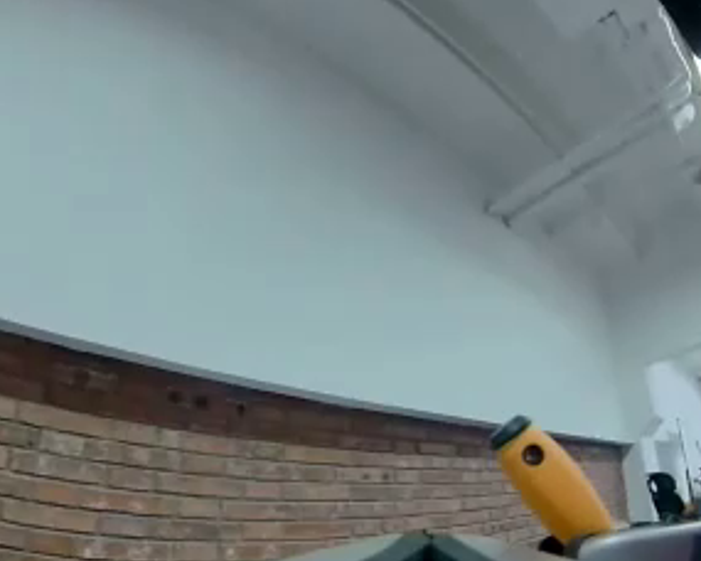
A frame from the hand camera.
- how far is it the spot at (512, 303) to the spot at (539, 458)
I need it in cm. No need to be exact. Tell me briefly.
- The spot at (512, 303) and the spot at (539, 458) are 204 cm apart.
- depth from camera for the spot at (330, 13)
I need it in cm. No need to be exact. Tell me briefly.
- The spot at (330, 13) is at a depth of 179 cm.
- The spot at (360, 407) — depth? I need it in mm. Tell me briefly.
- Measured from the camera, the spot at (360, 407) is 1224 mm away.
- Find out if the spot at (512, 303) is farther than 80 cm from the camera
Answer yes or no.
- yes
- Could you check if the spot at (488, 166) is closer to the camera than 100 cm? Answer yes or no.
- no
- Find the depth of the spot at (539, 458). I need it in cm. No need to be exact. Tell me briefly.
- The estimated depth of the spot at (539, 458) from the camera is 13 cm.
